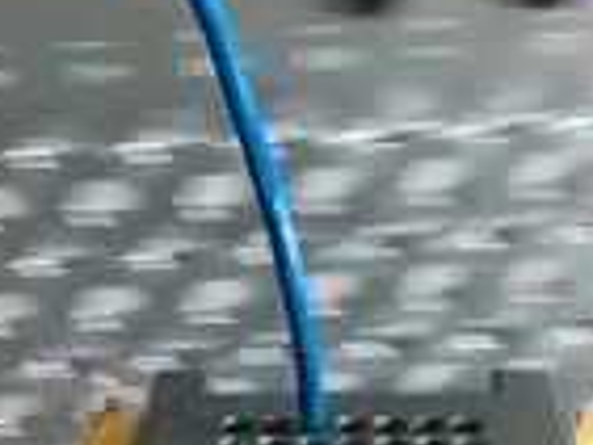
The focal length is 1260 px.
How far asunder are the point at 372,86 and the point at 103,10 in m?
0.048

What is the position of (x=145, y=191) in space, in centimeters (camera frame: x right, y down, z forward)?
(-2.7, -0.6, 22.8)

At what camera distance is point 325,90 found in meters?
0.224

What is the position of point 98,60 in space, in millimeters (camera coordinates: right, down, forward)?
(-34, -28, 221)

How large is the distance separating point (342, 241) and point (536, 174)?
37mm

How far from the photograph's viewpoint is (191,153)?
0.226 meters

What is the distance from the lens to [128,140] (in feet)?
0.739

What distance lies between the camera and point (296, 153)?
0.745ft

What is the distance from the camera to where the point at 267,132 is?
0.225 m

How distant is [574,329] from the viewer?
239 mm

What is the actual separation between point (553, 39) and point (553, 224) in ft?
0.112

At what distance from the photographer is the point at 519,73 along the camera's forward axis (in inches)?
8.86

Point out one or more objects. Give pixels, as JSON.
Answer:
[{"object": "cable", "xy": [250, 140]}]

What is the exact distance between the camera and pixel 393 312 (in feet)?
0.775

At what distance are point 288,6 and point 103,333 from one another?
0.226 ft
